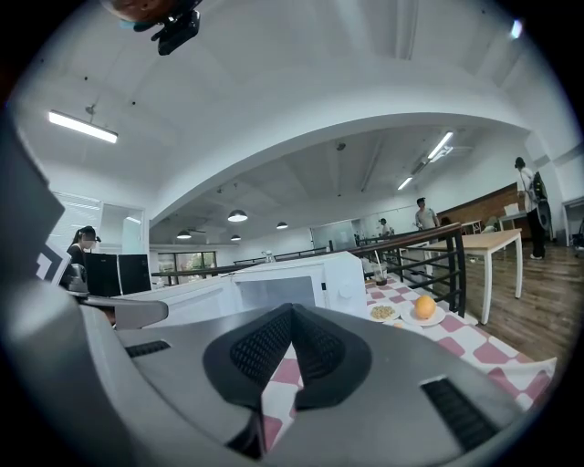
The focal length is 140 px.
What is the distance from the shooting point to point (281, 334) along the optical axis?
0.284 feet

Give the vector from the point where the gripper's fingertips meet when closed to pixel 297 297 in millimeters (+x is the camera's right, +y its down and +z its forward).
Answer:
(38, 275, 541)

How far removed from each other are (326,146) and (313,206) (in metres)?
2.477

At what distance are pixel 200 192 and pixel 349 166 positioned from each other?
3266 mm

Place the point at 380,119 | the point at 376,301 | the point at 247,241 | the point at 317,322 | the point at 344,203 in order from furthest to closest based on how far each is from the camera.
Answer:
the point at 247,241, the point at 344,203, the point at 380,119, the point at 376,301, the point at 317,322

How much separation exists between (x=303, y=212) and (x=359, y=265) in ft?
15.250

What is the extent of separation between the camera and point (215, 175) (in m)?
1.589

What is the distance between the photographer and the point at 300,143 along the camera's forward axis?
1.329 metres

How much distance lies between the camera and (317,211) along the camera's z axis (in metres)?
4.764

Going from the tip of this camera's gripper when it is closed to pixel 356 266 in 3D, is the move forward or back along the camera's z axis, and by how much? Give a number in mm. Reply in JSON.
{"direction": "forward", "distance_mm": 211}

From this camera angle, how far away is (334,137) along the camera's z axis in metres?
1.264

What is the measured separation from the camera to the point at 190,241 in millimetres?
4848

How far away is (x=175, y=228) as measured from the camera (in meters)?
4.315

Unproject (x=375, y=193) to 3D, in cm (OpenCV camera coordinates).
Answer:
(287.2, -131.8, 420.8)

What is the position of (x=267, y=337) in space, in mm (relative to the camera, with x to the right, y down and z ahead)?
(-15, 65, 72)

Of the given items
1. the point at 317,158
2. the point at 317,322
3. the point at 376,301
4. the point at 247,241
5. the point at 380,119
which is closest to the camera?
the point at 317,322

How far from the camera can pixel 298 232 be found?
499.1 centimetres

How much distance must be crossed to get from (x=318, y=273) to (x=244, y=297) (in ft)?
1.136

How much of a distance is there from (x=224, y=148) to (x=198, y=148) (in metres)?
0.588

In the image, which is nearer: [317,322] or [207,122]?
[317,322]

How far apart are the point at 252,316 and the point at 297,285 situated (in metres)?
0.618

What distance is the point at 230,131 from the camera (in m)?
1.488

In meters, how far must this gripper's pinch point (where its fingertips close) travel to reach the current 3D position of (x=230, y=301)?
0.430

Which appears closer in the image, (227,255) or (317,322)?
(317,322)

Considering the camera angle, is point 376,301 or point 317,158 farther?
point 317,158

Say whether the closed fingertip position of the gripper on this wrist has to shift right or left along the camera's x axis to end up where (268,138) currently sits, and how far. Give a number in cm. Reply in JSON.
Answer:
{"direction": "left", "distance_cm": 24.6}

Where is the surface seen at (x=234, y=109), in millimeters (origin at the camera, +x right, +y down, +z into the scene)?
(-774, -1673, 1432)
